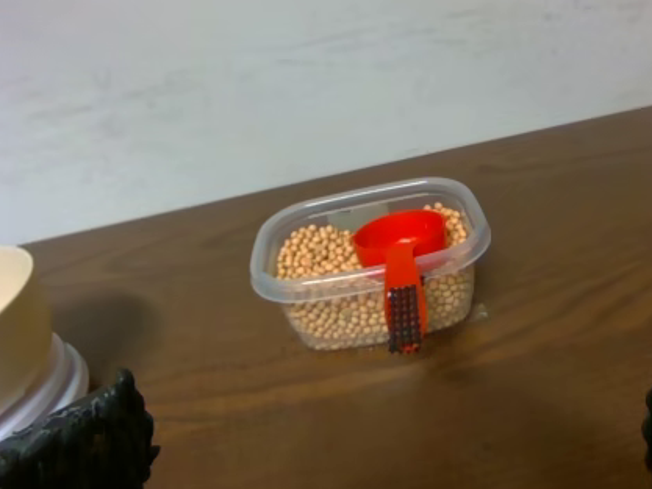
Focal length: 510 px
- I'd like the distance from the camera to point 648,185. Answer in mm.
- 443 millimetres.
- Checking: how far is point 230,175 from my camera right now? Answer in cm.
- 62.0 centimetres.
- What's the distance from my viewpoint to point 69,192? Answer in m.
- 0.623 metres.
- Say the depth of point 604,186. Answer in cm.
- 45.8 centimetres.
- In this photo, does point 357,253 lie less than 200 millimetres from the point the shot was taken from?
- No.
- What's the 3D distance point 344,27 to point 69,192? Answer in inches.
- 14.5 inches.
